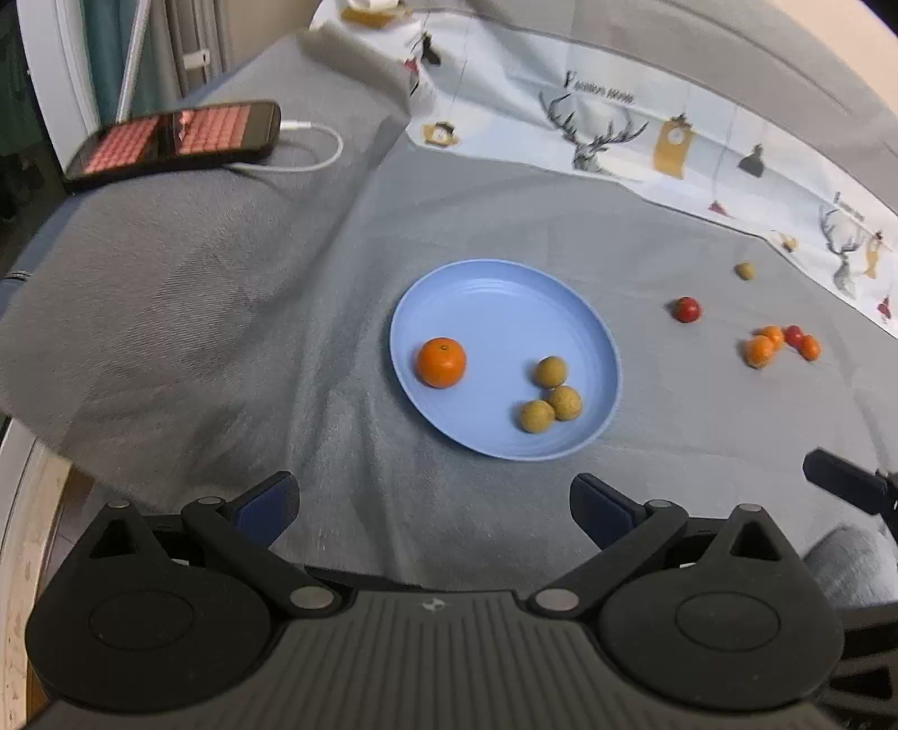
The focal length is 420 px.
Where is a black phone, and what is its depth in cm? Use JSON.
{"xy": [213, 135], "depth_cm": 21.3}
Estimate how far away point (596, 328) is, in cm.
36.0
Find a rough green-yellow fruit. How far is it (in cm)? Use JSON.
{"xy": [566, 401], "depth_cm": 31.5}
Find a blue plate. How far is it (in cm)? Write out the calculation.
Position in the image: (509, 315)
Edges: (397, 306), (613, 414)
Apparent span = sqrt((613 - 397)^2 + (414 - 306)^2) = 241 px
Real span: about 19.6 cm
Distance = focal length * real span / apparent span = 420 * 19.6 / 241 = 34.2 cm
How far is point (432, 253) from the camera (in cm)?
41.2
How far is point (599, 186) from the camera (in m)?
0.516
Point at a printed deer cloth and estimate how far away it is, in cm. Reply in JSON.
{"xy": [559, 105], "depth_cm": 54.1}
